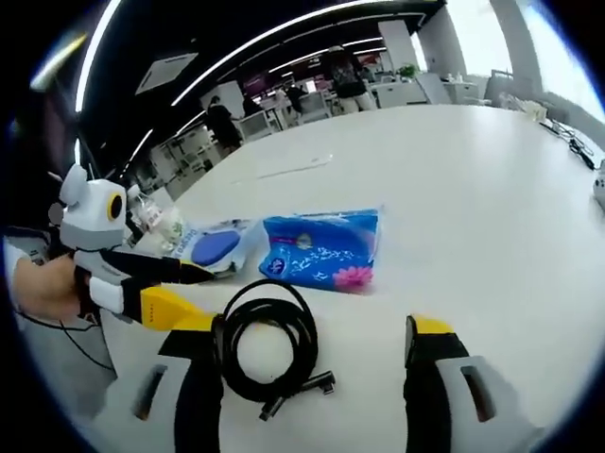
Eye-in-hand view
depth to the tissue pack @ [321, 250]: 214 mm
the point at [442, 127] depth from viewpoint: 405 mm
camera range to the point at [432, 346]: 67 mm
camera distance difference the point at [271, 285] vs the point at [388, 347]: 88 mm
